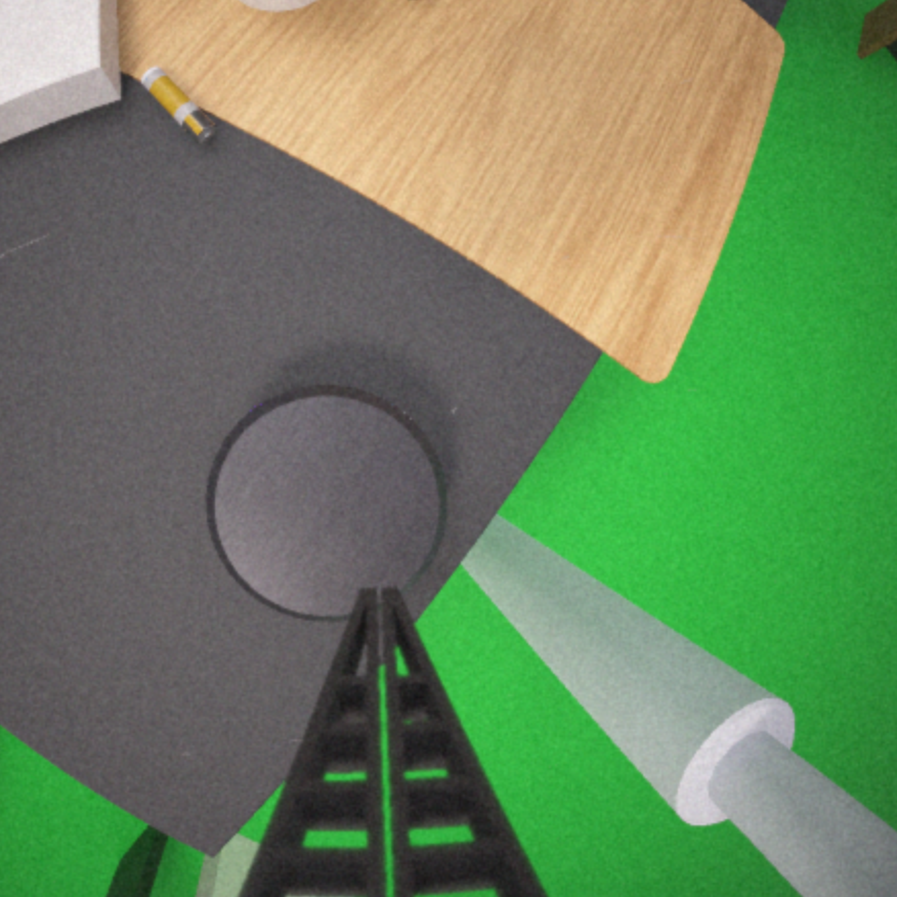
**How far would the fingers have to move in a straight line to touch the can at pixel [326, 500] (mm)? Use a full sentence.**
The can at pixel [326, 500] lies roughly 101 mm from the fingertips.

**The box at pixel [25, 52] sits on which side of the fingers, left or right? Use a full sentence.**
With respect to the fingers, the box at pixel [25, 52] is located on the left.

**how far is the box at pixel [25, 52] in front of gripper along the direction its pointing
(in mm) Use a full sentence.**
The remaining forward travel before the fingers are even with the box at pixel [25, 52] is 134 mm.

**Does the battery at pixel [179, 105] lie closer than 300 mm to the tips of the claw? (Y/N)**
Y

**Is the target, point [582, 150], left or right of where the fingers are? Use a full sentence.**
In the photo, point [582, 150] is found to the right of the gripper.

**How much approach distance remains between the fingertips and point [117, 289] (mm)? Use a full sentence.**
The forward distance from the fingertips along the gripper's pointing direction to point [117, 289] is 143 mm.

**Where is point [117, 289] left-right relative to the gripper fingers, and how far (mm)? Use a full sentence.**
Taken left-right from the claw, point [117, 289] is located 105 mm left.

